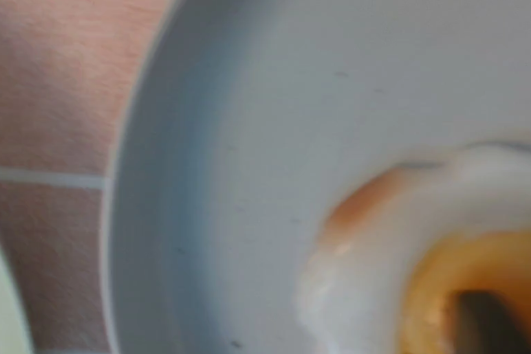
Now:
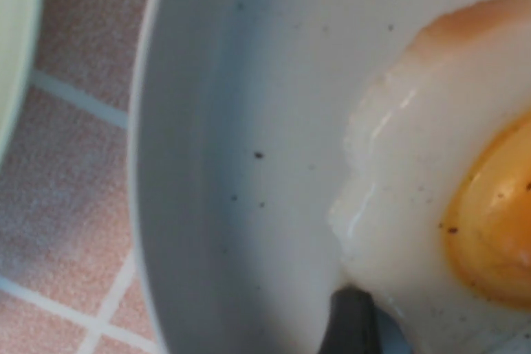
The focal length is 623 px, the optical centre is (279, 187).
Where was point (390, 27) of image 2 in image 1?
[284, 229]
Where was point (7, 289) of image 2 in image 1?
out of view
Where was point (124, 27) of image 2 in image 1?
[102, 298]
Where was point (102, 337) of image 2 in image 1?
out of view
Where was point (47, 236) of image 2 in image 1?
out of view
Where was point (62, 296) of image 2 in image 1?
out of view
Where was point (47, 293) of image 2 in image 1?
out of view
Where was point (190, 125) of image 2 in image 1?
out of view
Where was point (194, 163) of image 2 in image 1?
out of view
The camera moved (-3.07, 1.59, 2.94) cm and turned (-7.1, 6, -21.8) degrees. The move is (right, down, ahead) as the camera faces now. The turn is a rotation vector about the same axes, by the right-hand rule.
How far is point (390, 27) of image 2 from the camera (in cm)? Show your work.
Match in image 1: (284, 229)
Lens distortion: small
With the camera's turn undone = (284, 229) rotated by (7.1, -6, 21.8) degrees = (219, 140)
Shift in x = 219 - 390 = -171 px
Pixels from centre = 219 - 279 = -60 px
Depth = (focal length * move right - pixels from centre * move ahead) / shift = (623 * (-3.07) - (-60) * 2.94) / (-171) = (-1912.61 - (-176.4)) / (-171) = -1736.21 / (-171) = 10.2 cm
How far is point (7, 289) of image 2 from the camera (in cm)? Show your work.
Match in image 1: out of view, so can't triangulate
Depth by eye ~ 12.1 cm
